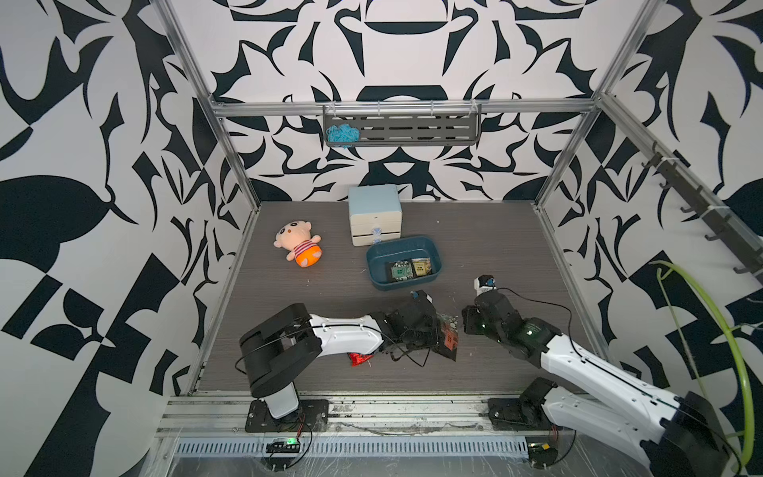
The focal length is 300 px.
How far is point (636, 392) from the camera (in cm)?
45.4
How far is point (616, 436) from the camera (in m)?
0.505
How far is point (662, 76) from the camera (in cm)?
73.0
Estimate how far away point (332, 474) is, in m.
0.682
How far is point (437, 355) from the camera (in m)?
0.849
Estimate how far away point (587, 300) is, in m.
1.002
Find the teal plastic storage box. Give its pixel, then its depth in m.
(409, 260), 1.042 m
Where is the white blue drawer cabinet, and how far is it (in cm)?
(376, 211), 98.6 cm
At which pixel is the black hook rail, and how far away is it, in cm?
(679, 177), 65.2 cm
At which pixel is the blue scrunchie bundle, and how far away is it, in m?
(345, 132), 0.925 m
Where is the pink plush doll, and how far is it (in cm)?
(296, 237), 102.0 cm
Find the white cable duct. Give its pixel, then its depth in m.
(196, 448), 0.714 m
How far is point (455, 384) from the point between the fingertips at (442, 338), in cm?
11.9
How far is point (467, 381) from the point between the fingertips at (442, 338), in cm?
12.7
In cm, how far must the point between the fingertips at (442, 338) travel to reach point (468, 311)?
14.2
